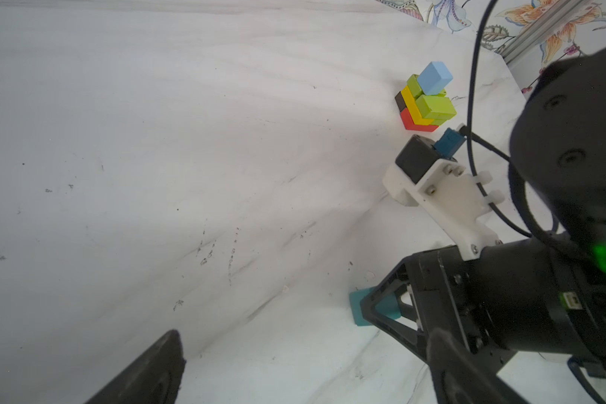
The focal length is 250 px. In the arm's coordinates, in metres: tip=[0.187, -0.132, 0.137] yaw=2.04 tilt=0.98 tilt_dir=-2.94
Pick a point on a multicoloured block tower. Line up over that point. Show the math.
Multicoloured block tower: at (426, 107)
Going straight down, the gripper lands at: (243, 341)
Error right in the picture ≈ 0.225 m
Error up in the picture ≈ 0.278 m
Picture right, in the arm's axes = (cos(yaw), sin(yaw)) = (cos(2.04), sin(2.04)) = (-0.452, 0.892)
Picture up, in the arm's axes = (-sin(yaw), cos(yaw)) = (-0.892, -0.452)
Move = error right × picture right + error up × picture up = 0.225 × (-0.452, 0.892) + 0.278 × (-0.892, -0.452) = (-0.350, 0.075) m
Target = tip + move = (0.187, -0.132) + (-0.350, 0.075) = (-0.163, -0.057) m
Length of the move = √((-0.350)² + 0.075²) = 0.358 m
Lined up before moving (within 0.02 m)? 0.358 ≥ 0.02, so no
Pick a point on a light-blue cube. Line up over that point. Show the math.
Light-blue cube: at (435, 75)
Going straight down, the gripper lands at: (243, 341)
Error right in the picture ≈ 0.220 m
Error up in the picture ≈ 0.303 m
Picture right, in the arm's axes = (cos(yaw), sin(yaw)) = (cos(2.04), sin(2.04)) = (-0.452, 0.892)
Picture up, in the arm's axes = (-sin(yaw), cos(yaw)) = (-0.892, -0.452)
Move = error right × picture right + error up × picture up = 0.220 × (-0.452, 0.892) + 0.303 × (-0.892, -0.452) = (-0.370, 0.059) m
Target = tip + move = (0.187, -0.132) + (-0.370, 0.059) = (-0.183, -0.073) m
Length of the move = √((-0.370)² + 0.059²) = 0.375 m
Lined up before moving (within 0.02 m)? 0.375 ≥ 0.02, so no
